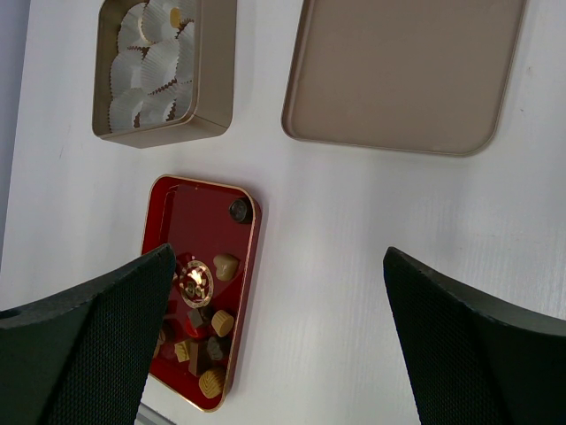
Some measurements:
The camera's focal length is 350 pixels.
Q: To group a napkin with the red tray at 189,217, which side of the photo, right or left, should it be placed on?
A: left
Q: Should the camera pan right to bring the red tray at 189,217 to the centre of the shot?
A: no
